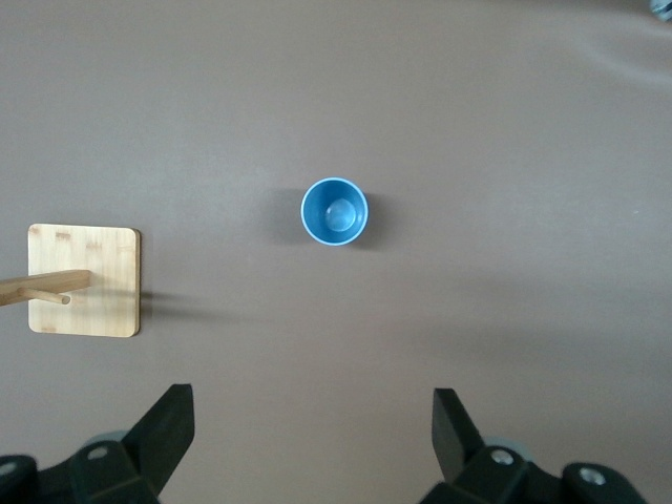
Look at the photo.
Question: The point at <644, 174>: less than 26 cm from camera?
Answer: No

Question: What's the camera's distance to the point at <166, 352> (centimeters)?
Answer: Roughly 60 cm

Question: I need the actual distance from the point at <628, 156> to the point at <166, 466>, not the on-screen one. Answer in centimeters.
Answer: Roughly 67 cm

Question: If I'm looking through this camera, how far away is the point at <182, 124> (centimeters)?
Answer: Roughly 58 cm

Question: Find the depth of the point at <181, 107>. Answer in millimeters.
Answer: Roughly 577 mm

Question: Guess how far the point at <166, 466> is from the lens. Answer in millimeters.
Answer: Roughly 130 mm

